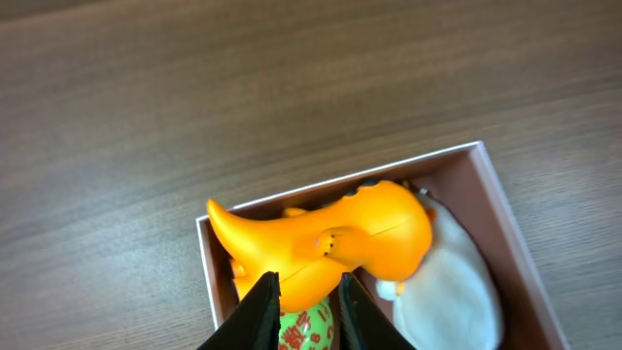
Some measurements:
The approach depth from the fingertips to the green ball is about 68 mm.
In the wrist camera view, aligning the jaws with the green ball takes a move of 2 mm to the left and 103 mm down.
